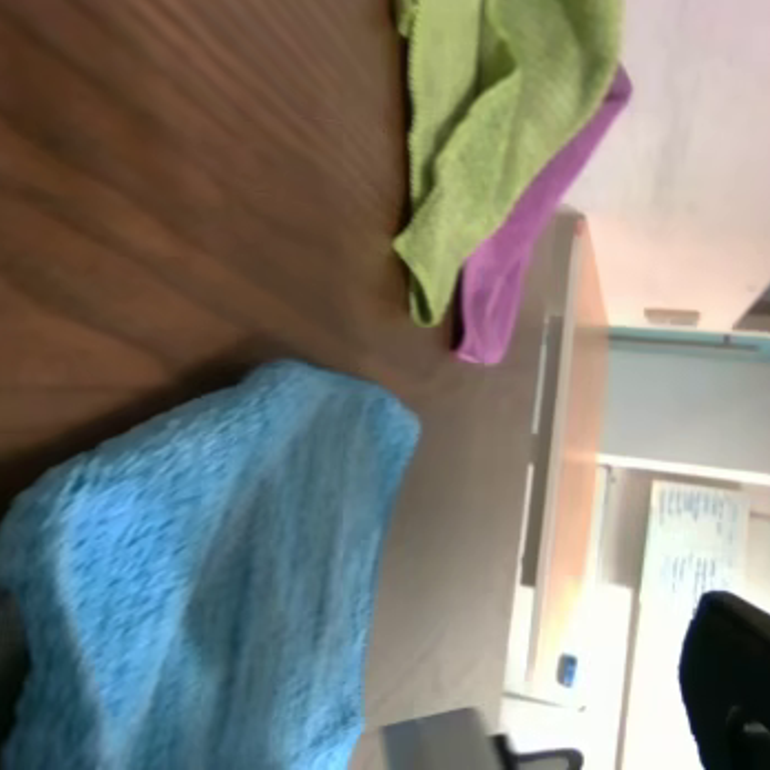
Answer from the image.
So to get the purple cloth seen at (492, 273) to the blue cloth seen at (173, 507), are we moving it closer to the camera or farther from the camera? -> Closer
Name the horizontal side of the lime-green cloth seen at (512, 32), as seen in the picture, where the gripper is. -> Left
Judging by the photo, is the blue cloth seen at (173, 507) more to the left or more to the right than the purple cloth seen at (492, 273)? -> Left
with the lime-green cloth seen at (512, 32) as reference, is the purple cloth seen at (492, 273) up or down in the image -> Down
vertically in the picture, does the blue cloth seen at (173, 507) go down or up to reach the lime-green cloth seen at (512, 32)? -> Up
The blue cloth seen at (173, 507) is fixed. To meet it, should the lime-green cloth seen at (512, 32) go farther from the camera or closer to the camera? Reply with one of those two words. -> Closer
